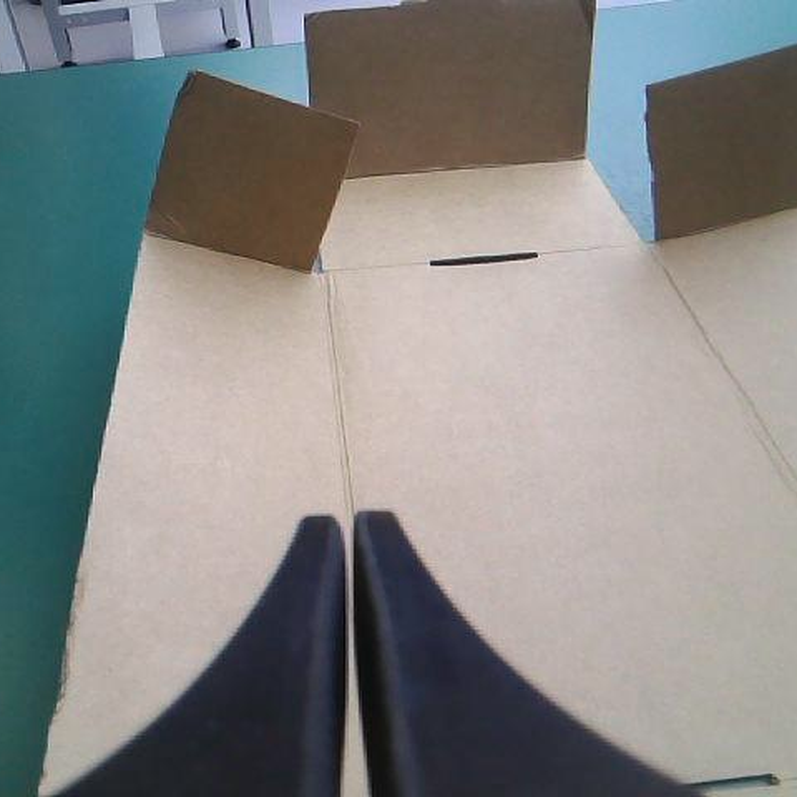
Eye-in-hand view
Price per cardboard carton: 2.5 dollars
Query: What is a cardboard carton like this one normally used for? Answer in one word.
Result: Packaging
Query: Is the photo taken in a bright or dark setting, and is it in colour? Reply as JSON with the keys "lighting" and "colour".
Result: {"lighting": "bright", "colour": true}
Query: how far do the fingers have to go forward to get to the box near 528,432
Report lengths in centimeters. Digits only.
Result: 19.7
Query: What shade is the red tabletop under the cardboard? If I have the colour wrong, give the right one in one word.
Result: Green
Query: Tell me if the box near 528,432 is further right than the fingers.
Result: Yes
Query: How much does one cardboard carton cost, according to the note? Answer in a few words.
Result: 2.5 dollars
